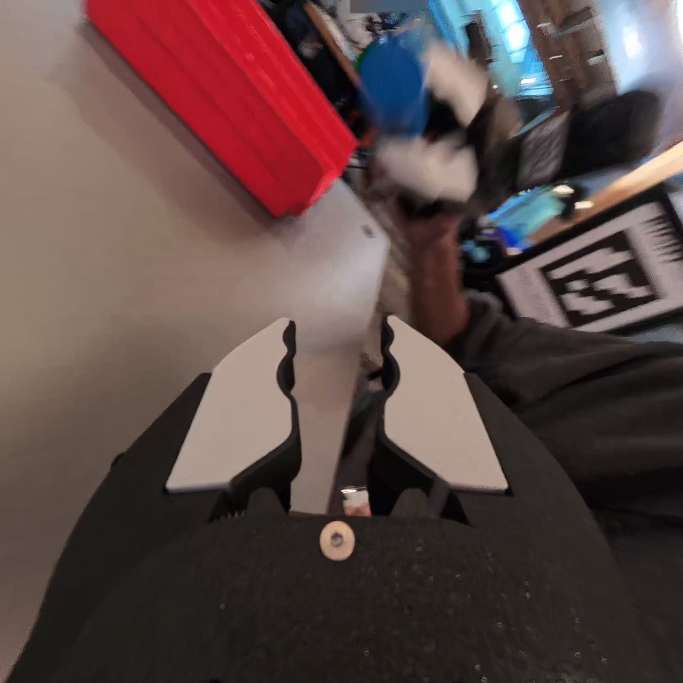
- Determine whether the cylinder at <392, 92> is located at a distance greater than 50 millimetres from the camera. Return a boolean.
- True
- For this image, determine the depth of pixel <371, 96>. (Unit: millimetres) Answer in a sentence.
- The camera is separated from pixel <371, 96> by 126 millimetres.
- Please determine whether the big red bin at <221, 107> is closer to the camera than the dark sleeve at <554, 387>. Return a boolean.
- True
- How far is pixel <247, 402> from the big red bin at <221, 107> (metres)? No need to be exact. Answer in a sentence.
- The estimated distance from the big red bin at <221, 107> to pixel <247, 402> is 0.38 metres.
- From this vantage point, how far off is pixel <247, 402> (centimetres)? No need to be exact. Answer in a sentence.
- The range from the camera to pixel <247, 402> is 8 centimetres.
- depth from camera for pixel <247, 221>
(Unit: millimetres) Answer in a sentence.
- The depth of pixel <247, 221> is 349 millimetres.
